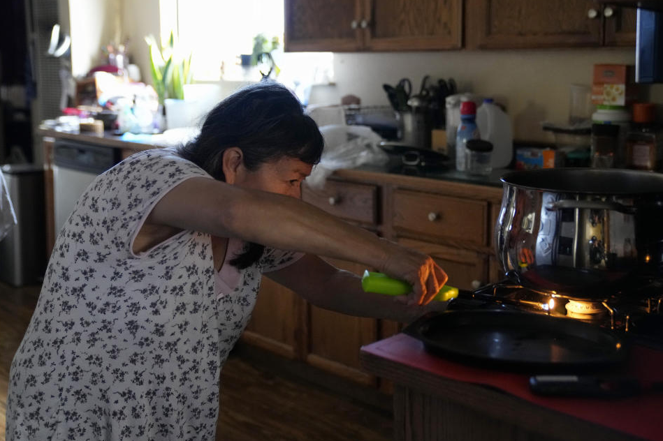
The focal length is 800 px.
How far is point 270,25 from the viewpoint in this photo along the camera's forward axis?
419cm

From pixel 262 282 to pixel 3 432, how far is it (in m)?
1.08

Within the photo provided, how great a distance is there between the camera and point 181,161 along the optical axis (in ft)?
4.19

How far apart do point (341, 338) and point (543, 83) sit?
1.21m

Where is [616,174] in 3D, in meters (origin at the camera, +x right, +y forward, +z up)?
(0.49, 1.37, 0.08)

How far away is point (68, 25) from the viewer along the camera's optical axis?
4835 millimetres

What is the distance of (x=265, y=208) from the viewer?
1.15 metres

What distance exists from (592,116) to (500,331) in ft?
5.79

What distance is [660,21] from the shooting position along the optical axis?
1371 millimetres

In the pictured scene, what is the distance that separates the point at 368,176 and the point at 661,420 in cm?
195

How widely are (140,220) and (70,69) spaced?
3.98 meters

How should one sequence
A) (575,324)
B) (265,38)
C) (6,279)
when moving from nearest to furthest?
(575,324), (265,38), (6,279)

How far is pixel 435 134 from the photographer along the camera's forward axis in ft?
10.1

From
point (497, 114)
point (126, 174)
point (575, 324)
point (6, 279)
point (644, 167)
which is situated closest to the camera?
point (575, 324)

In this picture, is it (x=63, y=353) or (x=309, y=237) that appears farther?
(x=63, y=353)

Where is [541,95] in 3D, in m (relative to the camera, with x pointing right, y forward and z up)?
(0.77, 2.95, 0.46)

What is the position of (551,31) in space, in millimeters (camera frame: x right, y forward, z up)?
(697, 2533, 601)

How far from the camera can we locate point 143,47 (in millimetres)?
4796

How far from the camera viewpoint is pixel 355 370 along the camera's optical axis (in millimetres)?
2964

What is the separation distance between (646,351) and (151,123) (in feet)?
11.3

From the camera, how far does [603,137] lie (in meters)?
2.50

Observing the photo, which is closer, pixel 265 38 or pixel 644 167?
pixel 644 167

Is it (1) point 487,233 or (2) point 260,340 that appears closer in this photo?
(1) point 487,233
